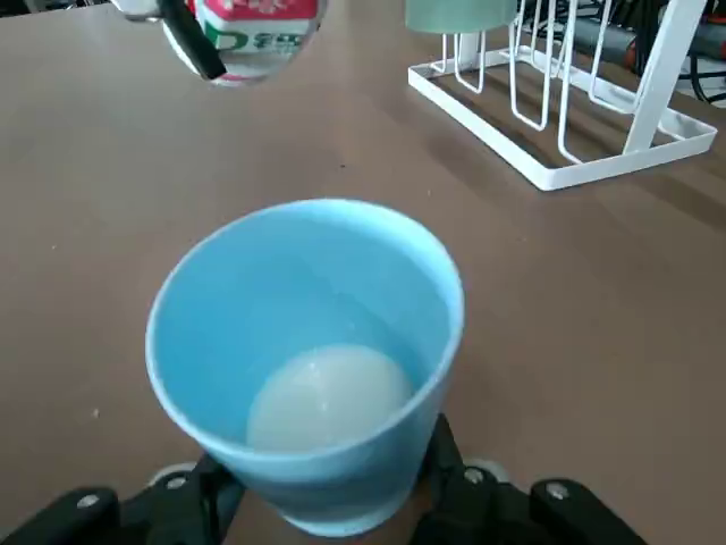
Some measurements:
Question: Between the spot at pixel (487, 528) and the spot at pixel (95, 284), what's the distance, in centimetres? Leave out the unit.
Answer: 23.5

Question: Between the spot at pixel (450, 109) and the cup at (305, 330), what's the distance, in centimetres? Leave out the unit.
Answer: 27.9

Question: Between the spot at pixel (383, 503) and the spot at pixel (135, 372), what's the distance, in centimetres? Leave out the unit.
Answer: 13.0

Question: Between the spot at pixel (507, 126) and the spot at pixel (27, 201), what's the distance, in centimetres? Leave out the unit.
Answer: 35.9

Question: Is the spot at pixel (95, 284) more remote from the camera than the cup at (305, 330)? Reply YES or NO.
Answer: YES.

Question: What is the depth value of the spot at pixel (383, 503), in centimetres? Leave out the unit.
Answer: 12.1

